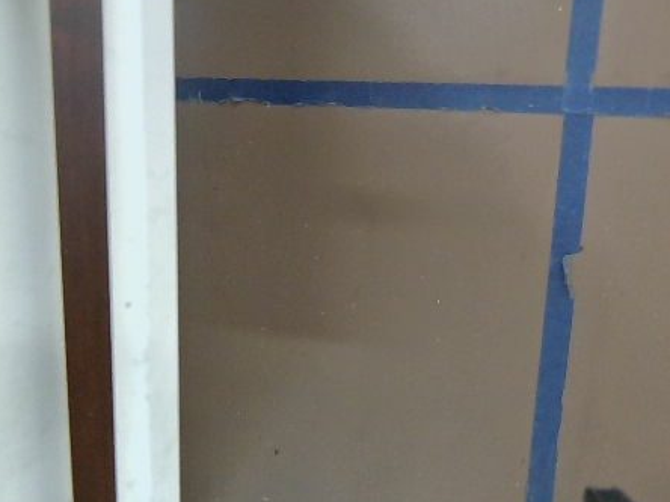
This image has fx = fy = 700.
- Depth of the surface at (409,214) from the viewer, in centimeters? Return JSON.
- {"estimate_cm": 26.9}
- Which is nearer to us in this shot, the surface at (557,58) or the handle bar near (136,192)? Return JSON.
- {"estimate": "handle bar near (136,192)"}
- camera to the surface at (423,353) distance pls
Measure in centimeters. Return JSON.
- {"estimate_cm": 27.5}
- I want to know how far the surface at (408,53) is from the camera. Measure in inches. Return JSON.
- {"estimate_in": 10.3}
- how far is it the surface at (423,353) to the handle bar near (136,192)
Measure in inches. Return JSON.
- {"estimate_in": 6.3}
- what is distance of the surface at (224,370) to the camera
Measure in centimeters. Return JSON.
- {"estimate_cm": 30.2}
